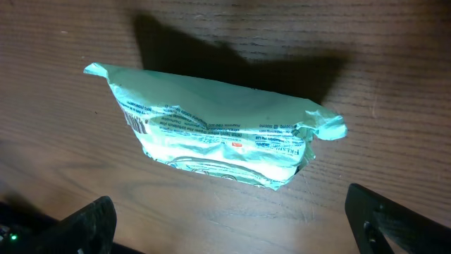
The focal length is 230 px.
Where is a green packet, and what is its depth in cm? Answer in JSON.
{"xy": [218, 129], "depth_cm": 10.7}
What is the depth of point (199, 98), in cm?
11.4
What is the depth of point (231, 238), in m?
0.24
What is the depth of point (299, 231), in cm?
19.7
